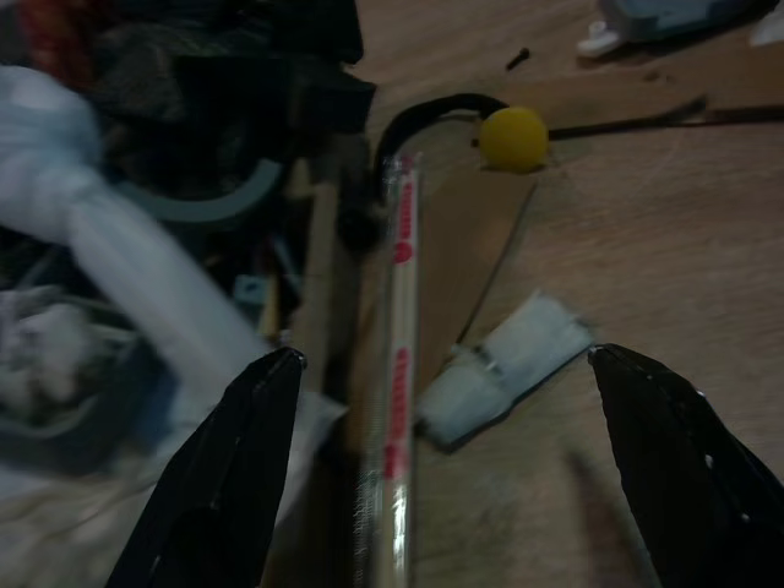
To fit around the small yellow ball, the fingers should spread 1.3 in.
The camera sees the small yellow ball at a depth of 9.4 in.
